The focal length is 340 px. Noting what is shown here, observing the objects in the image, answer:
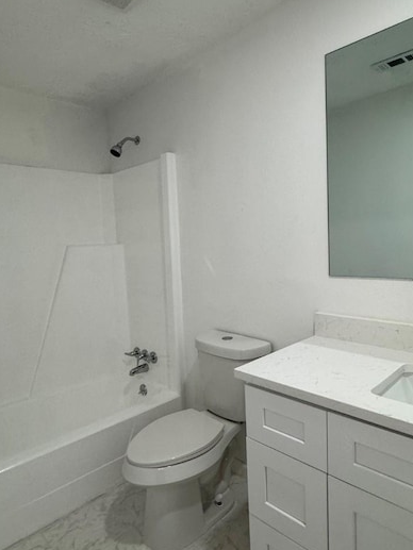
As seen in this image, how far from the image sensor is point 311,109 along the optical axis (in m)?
1.43

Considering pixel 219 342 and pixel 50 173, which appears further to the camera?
pixel 50 173

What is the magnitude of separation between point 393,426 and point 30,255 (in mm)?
2187

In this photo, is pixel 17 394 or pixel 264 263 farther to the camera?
pixel 17 394

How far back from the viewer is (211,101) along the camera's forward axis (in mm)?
1816

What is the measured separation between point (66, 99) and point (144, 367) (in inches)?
74.1

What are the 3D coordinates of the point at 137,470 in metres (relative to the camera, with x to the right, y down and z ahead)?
(-0.27, 0.79, 1.39)

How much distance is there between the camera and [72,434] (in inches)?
70.7

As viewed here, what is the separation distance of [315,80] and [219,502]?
78.4 inches

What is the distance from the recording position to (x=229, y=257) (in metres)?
1.83

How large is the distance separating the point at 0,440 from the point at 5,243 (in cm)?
118

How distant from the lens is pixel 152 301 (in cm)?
232

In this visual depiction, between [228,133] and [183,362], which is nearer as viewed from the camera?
[228,133]

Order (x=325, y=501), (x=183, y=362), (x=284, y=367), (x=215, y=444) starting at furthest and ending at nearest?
(x=183, y=362) > (x=215, y=444) > (x=284, y=367) > (x=325, y=501)

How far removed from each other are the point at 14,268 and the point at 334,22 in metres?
2.12

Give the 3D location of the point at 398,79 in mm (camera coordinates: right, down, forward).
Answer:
(705, -716, 1226)

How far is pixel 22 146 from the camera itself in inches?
87.3

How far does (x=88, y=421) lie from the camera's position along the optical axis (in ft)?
7.52

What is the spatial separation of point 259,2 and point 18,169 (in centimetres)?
165

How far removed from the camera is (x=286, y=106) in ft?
4.94

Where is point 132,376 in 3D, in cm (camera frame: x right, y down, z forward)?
(-51, 70, 240)

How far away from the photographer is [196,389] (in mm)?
2081

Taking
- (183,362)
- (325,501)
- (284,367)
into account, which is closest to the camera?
(325,501)
